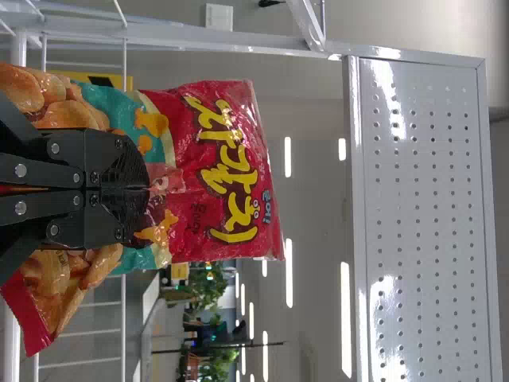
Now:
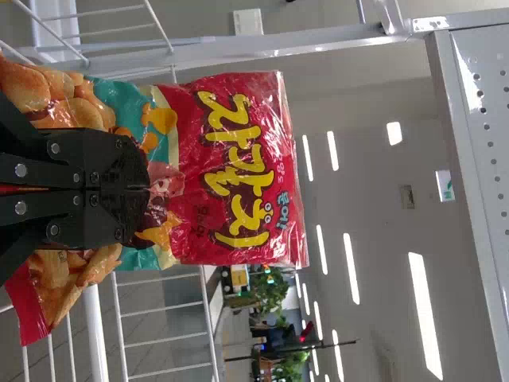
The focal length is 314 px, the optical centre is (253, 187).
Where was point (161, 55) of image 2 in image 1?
[114, 27]
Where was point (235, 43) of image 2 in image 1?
[183, 30]
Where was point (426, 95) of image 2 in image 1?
hidden
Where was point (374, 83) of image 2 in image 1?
[327, 98]
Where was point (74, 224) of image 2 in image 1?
on the gripper
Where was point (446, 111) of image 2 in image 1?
[349, 120]
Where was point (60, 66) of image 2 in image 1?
[13, 16]
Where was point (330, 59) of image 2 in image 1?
[291, 68]
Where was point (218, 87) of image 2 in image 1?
moved
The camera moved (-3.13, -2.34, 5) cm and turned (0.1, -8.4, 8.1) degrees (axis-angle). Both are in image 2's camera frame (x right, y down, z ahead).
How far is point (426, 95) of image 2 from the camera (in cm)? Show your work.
Same point in image 1: hidden, so can't triangulate
Estimated depth ≈ 156.0 cm
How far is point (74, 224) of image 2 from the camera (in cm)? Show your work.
Same point in image 1: it moves with the camera, so can't triangulate
Estimated depth ≈ 12.5 cm
